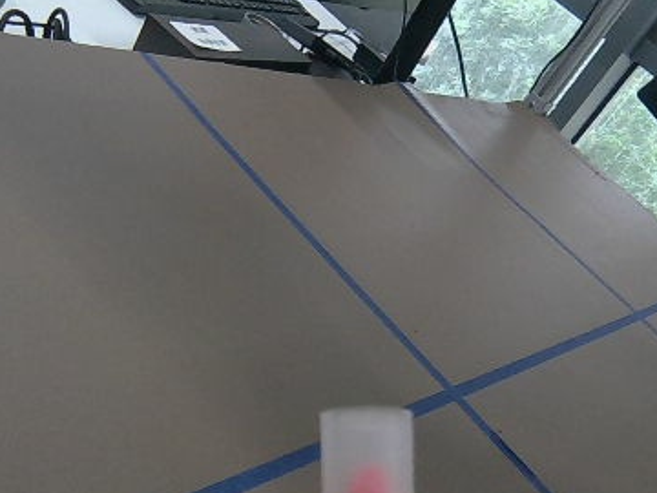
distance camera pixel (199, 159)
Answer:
64.4 cm, roughly.
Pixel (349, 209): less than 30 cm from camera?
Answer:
Nope
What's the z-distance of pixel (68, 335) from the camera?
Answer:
Somewhere near 42.3 cm.
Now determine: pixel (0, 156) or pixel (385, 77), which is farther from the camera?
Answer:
That's pixel (385, 77).
